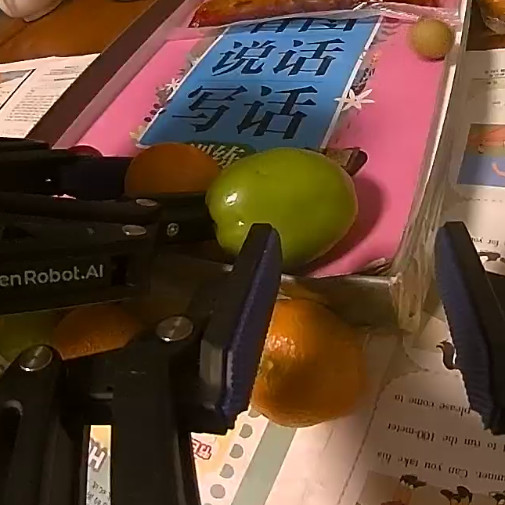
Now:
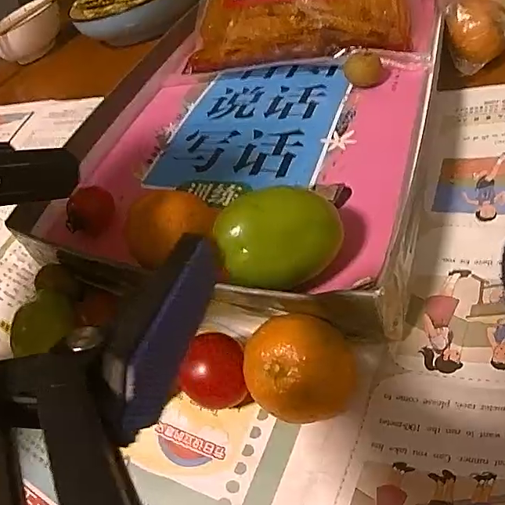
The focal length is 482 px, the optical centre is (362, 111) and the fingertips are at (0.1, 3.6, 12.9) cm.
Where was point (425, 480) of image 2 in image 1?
[437, 497]
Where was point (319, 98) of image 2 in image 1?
[334, 53]
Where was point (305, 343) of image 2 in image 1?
[305, 335]
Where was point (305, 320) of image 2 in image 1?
[307, 308]
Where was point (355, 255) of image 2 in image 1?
[369, 231]
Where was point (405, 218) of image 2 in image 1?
[429, 190]
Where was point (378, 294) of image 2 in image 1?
[394, 278]
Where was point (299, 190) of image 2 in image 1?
[308, 154]
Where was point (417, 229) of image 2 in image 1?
[441, 203]
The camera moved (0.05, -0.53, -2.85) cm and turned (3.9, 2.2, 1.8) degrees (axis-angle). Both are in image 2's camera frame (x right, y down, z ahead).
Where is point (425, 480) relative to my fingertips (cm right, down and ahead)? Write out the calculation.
Match in image 1: (437, 497)
Lens distortion: too large to triangulate
Estimated depth: about 13.1 cm
Right of the camera: about 2.2 cm
Down from the camera: about 12.9 cm
From the fingertips = (right, down, depth) - fingertips = (2.2, 12.9, 13.1) - (0.1, 3.6, 12.9) = (2.1, 9.3, 0.2) cm
Between the fingers? no
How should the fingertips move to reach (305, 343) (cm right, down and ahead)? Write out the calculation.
Match in image 1: (305, 335)
Lens distortion: too large to triangulate
Estimated depth: about 15.1 cm
Right of the camera: about -1.9 cm
Down from the camera: about 7.9 cm
From the fingertips = (right, down, depth) - fingertips = (-1.9, 7.9, 15.1) - (0.1, 3.6, 12.9) = (-2.0, 4.3, 2.2) cm
Between the fingers? no
